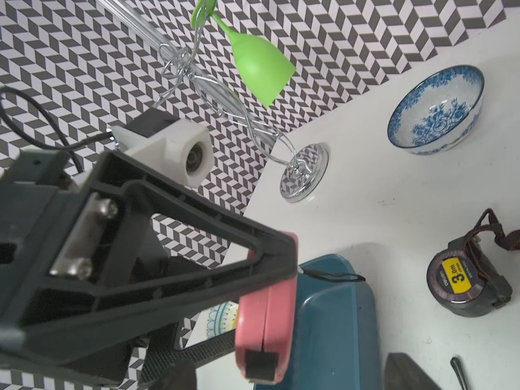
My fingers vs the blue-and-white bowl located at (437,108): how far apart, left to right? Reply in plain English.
To be in line with the blue-and-white bowl located at (437,108), the fingertips should slide 23.2cm right.
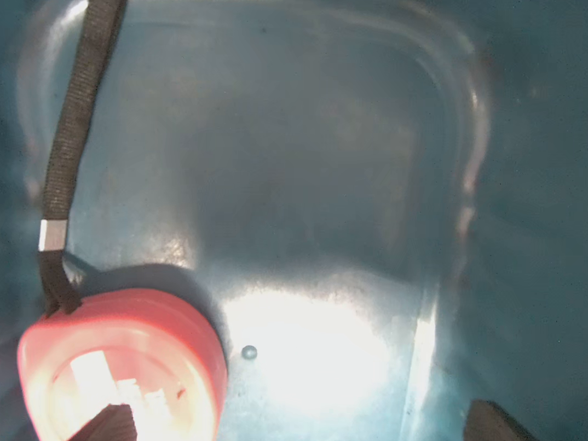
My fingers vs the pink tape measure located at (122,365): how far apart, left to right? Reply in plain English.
To be in line with the pink tape measure located at (122,365), the fingertips should slide 5.2cm left.
